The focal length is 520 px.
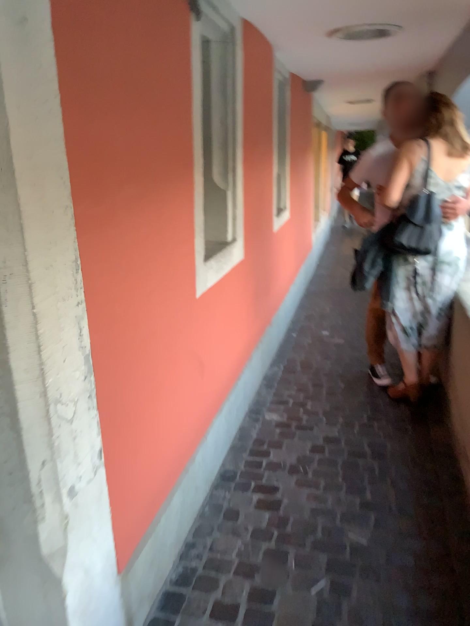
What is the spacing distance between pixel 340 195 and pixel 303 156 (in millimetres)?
1972

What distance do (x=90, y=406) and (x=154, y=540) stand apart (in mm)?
673

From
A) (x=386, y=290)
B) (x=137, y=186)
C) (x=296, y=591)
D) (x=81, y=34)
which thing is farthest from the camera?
(x=386, y=290)

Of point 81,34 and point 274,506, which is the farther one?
point 274,506

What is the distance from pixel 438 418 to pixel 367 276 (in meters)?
0.85

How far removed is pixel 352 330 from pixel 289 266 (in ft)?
2.60

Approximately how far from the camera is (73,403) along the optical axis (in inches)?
48.6

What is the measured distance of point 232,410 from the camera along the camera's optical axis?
2775 millimetres

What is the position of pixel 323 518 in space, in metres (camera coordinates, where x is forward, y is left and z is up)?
(2.05, -0.35, -0.83)

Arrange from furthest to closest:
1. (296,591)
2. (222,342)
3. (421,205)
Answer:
1. (421,205)
2. (222,342)
3. (296,591)

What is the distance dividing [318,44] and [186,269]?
80.2 inches

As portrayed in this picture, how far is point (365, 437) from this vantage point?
2643mm

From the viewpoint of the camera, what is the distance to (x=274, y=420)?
9.33 ft

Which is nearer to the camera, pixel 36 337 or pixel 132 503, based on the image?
pixel 36 337

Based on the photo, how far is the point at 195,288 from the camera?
2.13 meters

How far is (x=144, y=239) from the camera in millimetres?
1555

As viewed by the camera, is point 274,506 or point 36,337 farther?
point 274,506

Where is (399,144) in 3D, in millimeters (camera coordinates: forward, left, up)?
(2746, -865, 849)

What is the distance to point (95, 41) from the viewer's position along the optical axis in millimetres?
1244

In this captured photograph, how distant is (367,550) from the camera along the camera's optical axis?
6.15ft

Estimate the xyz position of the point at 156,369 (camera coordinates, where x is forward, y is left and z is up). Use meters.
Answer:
(1.70, 0.25, -0.20)

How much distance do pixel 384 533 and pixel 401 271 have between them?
1.44 metres

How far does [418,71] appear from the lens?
4.15m
